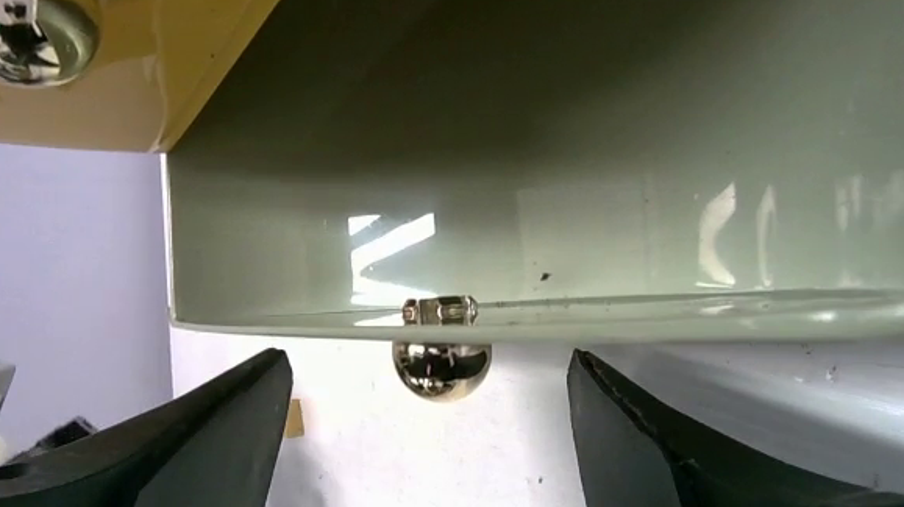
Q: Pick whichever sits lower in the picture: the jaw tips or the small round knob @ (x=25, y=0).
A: The jaw tips
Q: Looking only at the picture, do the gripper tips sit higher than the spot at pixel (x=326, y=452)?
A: Yes
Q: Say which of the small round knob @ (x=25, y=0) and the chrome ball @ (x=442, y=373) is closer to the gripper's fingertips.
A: The chrome ball
